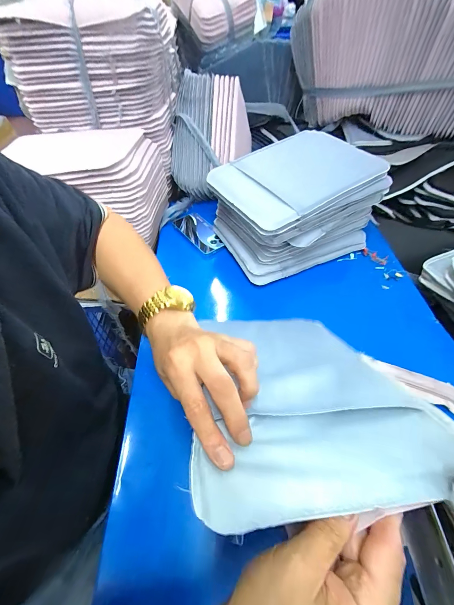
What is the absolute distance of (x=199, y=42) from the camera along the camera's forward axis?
1.099m

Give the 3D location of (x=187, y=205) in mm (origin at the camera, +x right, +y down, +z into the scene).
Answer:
(-114, -272, 737)

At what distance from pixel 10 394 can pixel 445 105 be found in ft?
3.659

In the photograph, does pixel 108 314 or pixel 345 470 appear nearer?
pixel 345 470

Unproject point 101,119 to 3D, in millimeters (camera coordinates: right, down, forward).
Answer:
(-298, -431, 615)

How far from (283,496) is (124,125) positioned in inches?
30.27

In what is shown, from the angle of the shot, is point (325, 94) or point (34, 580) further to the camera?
point (325, 94)

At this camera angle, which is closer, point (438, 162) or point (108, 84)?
point (108, 84)

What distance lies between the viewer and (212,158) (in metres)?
0.699

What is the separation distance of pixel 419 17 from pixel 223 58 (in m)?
0.648

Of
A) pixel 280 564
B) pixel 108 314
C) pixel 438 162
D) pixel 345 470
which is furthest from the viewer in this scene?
pixel 438 162

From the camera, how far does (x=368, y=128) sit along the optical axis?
2.875 feet

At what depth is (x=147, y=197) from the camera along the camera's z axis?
570 millimetres

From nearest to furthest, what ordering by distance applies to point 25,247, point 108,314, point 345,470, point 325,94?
point 345,470, point 25,247, point 108,314, point 325,94

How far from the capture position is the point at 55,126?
632 millimetres

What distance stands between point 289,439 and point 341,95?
989 millimetres

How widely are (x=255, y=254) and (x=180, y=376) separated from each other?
0.397m

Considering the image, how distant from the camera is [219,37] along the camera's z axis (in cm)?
102.5

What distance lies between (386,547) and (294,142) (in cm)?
70.1

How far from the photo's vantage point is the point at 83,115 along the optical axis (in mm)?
612

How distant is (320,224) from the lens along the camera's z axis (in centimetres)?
52.2

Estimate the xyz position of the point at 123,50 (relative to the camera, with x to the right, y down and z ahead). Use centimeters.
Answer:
(-21.0, -50.8, 53.1)

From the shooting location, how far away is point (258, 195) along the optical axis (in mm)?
505
